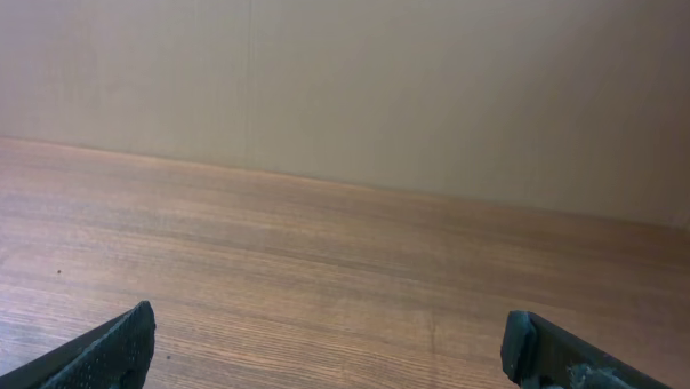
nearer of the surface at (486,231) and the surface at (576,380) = surface at (576,380)
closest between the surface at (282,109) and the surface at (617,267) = surface at (617,267)
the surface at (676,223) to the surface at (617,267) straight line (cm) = 23.4
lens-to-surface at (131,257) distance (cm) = 39.8
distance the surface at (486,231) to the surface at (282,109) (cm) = 36.6
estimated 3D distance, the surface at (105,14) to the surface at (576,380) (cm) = 72.0
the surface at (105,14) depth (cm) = 56.3
